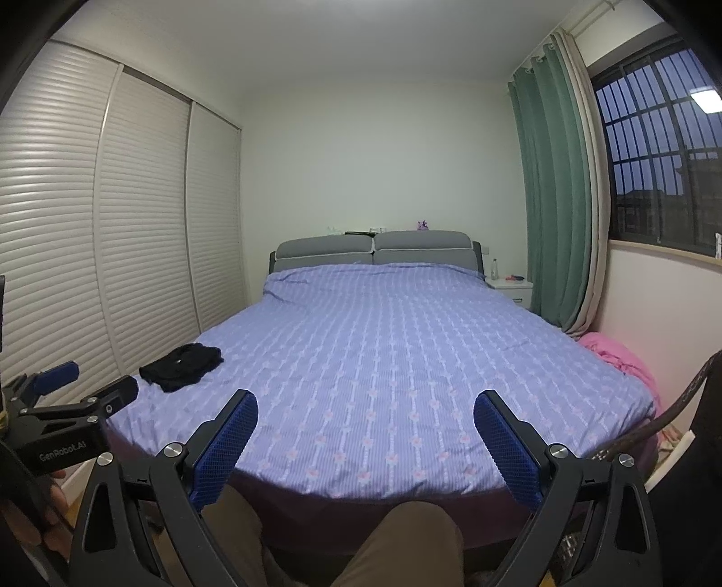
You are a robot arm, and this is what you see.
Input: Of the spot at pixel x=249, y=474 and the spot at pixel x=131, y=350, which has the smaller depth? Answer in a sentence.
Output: Between the spot at pixel x=249, y=474 and the spot at pixel x=131, y=350, the one closer to the camera is the spot at pixel x=249, y=474.
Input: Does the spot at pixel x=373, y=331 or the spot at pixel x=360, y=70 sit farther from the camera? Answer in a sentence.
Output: Between the spot at pixel x=373, y=331 and the spot at pixel x=360, y=70, the one lying at greater depth is the spot at pixel x=360, y=70.
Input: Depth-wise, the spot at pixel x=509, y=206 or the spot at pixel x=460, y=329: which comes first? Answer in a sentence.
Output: Of the spot at pixel x=509, y=206 and the spot at pixel x=460, y=329, the shallower in depth is the spot at pixel x=460, y=329.
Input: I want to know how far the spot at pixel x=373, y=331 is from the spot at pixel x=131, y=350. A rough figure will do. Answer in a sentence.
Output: The spot at pixel x=373, y=331 and the spot at pixel x=131, y=350 are 1409 mm apart.
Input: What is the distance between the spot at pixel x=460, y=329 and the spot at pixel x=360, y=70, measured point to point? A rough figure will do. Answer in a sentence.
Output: A string stretched from the spot at pixel x=460, y=329 to the spot at pixel x=360, y=70 would measure 2771 mm.
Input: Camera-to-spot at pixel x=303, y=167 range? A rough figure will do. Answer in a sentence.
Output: The depth at the spot at pixel x=303, y=167 is 2435 mm.
